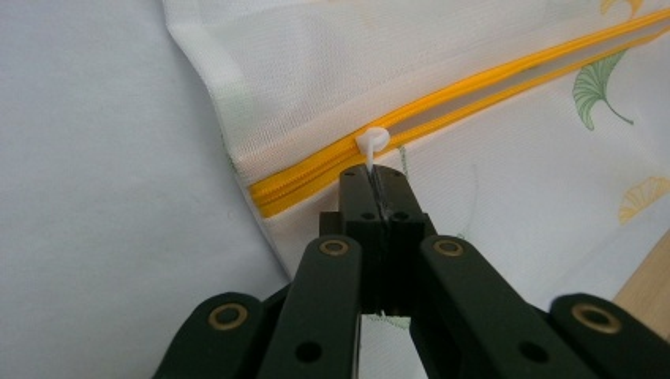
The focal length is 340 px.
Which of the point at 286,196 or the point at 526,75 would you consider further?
the point at 526,75

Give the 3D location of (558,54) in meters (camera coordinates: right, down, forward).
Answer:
(0.121, -0.074, 0.185)

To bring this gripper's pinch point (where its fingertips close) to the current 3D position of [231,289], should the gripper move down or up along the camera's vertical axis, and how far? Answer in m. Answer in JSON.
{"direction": "down", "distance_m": 0.030}

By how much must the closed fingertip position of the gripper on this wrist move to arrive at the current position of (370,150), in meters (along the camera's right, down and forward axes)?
(0.002, -0.015, 0.003)

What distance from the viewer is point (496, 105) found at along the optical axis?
167 mm

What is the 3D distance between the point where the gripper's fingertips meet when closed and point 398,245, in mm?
33

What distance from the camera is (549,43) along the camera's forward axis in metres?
0.182

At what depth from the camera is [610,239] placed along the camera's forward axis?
0.199 metres

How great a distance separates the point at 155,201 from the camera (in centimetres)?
10.9

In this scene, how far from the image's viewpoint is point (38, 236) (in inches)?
3.92

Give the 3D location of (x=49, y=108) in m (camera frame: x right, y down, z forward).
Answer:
(-0.086, -0.025, 0.103)

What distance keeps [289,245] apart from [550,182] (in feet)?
0.483

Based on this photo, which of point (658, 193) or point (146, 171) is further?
point (658, 193)

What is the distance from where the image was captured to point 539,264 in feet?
0.561

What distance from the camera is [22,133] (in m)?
0.100

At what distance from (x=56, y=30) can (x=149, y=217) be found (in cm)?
6.4

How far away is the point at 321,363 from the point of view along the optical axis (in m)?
0.048

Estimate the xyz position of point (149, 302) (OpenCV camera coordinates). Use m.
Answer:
(-0.059, 0.036, 0.108)

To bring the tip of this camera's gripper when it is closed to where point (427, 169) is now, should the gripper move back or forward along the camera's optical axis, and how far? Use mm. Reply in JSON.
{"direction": "forward", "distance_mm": 31}

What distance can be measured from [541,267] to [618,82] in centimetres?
13.0

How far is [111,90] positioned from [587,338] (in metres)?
0.136

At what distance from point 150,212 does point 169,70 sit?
47 millimetres

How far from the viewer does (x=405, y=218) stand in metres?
0.084

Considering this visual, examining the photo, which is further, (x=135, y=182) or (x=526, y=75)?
(x=526, y=75)

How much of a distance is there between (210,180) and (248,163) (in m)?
0.014
